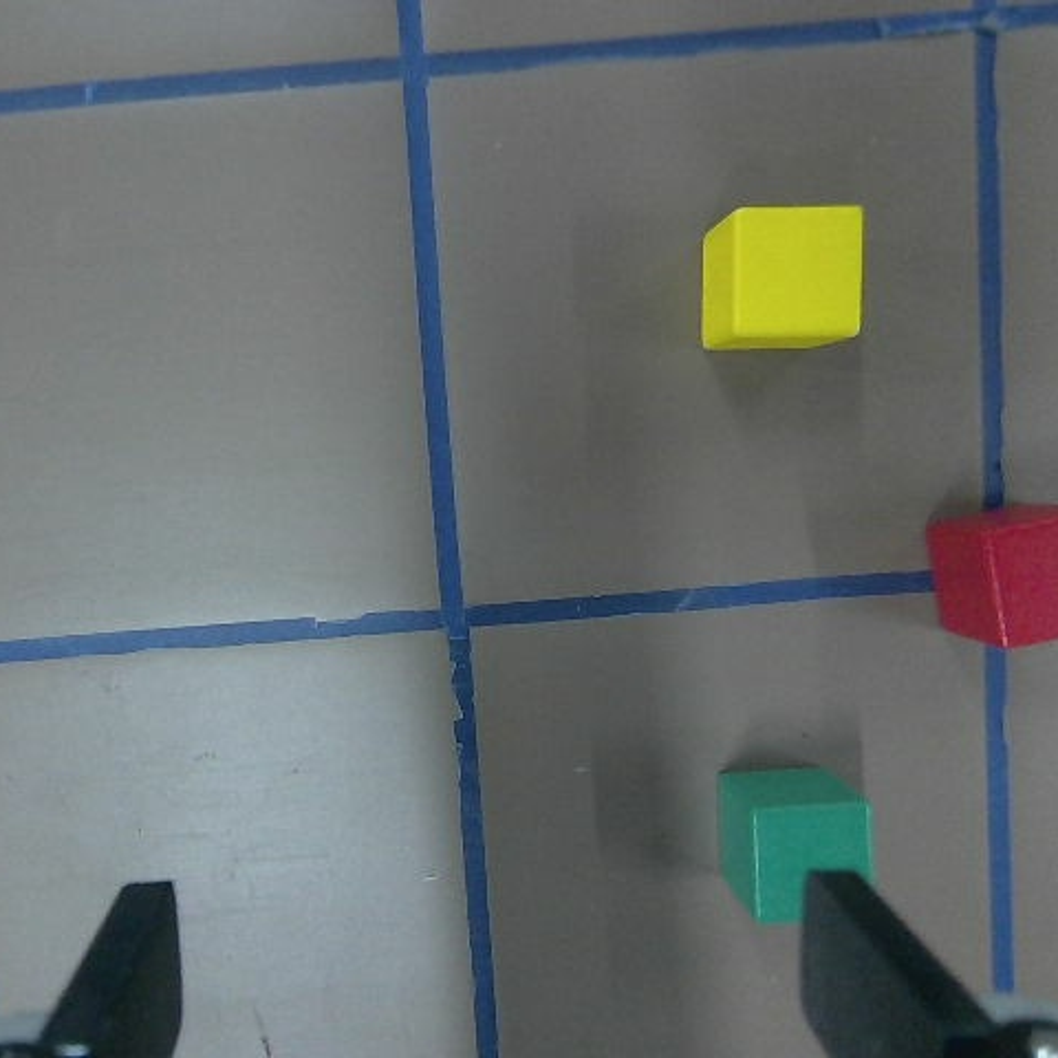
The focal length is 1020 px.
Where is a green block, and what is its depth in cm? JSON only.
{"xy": [790, 821], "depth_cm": 41.3}
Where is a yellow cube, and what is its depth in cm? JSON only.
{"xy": [781, 276], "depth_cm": 39.8}
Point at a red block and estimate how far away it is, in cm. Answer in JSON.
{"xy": [1017, 567], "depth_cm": 40.5}
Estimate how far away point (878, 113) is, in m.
0.438
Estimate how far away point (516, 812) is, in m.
0.464
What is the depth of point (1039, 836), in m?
0.464
